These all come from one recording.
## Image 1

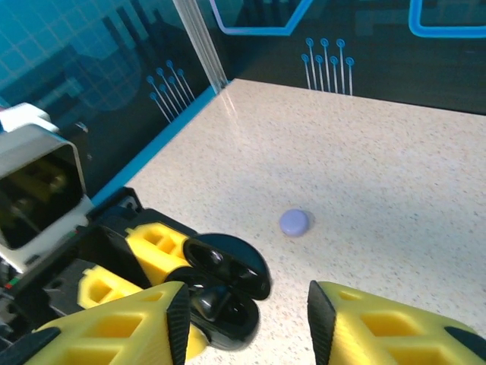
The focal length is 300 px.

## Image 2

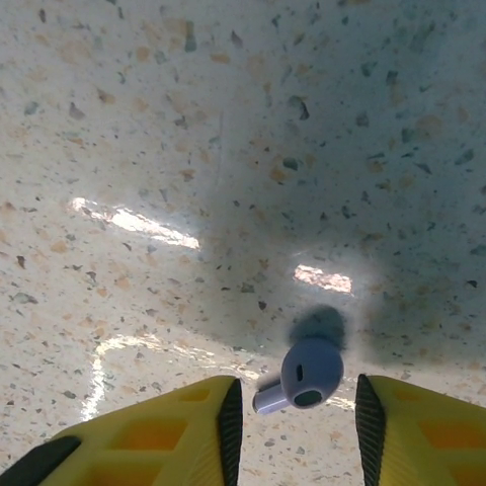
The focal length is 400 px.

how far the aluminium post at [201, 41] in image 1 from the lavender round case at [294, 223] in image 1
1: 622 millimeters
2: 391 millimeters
1
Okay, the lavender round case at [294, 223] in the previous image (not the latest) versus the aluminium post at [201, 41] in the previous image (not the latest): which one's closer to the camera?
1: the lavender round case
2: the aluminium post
1
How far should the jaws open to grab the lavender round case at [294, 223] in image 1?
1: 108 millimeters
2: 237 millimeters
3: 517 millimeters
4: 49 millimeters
4
